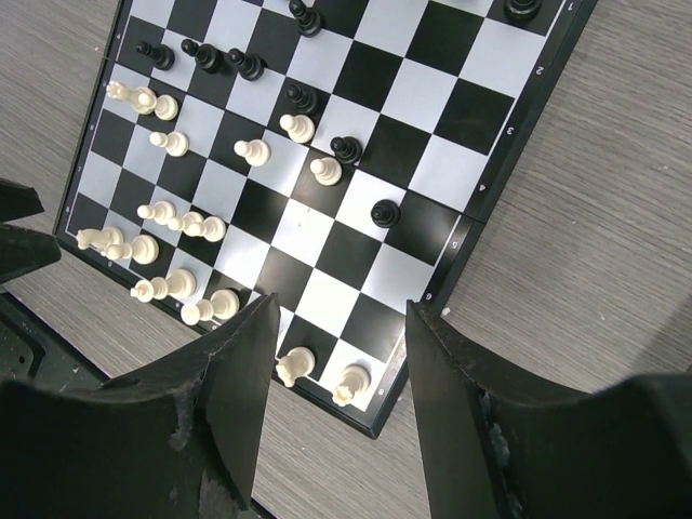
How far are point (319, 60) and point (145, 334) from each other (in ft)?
0.75

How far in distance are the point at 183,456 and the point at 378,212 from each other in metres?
0.18

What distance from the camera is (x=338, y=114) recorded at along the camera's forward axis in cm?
24.0

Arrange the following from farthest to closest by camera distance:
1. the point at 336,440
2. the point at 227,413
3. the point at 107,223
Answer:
the point at 107,223 > the point at 336,440 > the point at 227,413

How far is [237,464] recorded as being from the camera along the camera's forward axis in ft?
0.33

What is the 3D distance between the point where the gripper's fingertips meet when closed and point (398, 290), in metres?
0.09

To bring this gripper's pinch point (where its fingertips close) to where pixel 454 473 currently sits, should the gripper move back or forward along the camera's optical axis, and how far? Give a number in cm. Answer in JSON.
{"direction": "back", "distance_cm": 6.7}

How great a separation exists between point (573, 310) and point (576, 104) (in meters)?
0.11

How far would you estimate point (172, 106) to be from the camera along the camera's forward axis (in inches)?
10.52

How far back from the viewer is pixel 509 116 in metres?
0.21

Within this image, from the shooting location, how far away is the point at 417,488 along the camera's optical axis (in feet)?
0.85

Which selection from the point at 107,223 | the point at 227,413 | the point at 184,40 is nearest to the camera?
the point at 227,413

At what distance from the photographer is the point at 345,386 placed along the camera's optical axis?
226 mm

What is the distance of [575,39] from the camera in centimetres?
20.4

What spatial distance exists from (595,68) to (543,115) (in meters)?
0.03

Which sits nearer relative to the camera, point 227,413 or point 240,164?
point 227,413

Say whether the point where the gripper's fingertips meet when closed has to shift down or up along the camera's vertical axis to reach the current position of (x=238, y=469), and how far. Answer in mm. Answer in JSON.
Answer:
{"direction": "down", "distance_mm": 32}

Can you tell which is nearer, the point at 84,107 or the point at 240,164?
the point at 240,164

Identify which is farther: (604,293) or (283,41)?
(283,41)

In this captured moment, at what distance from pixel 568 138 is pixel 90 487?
242 mm

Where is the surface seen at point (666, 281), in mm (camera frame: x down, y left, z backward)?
(11, -161, -212)

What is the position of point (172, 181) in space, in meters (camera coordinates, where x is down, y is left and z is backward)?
(-0.051, 0.115, -0.277)

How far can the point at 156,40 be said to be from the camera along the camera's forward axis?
0.897 ft

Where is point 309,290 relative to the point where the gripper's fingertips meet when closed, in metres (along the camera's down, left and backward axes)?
(0.001, 0.020, -0.104)

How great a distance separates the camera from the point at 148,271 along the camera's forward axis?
0.947ft

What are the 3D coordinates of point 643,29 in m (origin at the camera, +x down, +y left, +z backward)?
(-0.113, -0.146, -0.207)

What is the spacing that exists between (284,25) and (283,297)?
0.16 meters
